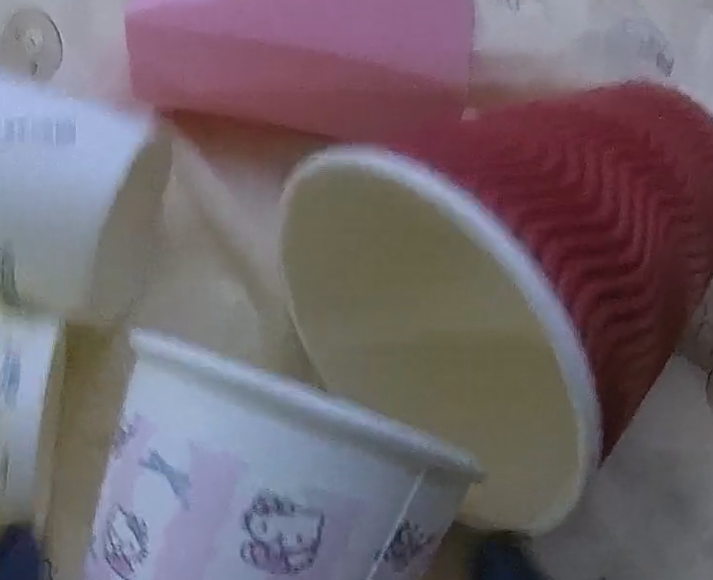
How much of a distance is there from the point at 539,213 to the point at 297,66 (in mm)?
92

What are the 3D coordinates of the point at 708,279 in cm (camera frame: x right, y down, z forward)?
(9.0, -0.6, 13.1)

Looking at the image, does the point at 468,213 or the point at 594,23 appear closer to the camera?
the point at 468,213

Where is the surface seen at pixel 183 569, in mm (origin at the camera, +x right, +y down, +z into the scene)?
(-24, 40, 75)

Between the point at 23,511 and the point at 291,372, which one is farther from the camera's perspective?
the point at 291,372

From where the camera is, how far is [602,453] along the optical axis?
0.091 meters

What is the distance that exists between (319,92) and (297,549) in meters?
0.124

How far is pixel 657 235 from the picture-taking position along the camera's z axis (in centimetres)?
10.7

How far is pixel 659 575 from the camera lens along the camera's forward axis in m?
0.137

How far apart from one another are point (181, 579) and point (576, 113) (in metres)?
0.121

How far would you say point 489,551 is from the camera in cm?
10.1

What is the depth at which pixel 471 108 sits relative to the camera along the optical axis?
0.196m

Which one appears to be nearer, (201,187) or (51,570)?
(51,570)

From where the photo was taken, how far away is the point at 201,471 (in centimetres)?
7.6

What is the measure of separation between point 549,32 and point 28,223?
0.202m

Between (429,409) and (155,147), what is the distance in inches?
3.44

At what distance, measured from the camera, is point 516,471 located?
0.347ft

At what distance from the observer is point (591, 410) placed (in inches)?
3.26

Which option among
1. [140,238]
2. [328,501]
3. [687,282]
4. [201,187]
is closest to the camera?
[328,501]

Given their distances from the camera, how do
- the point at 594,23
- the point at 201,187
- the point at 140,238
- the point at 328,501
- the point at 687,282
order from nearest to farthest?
the point at 328,501
the point at 687,282
the point at 140,238
the point at 201,187
the point at 594,23

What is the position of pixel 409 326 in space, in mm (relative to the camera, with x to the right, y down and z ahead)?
(11, 7, 118)

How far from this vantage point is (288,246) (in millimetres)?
133
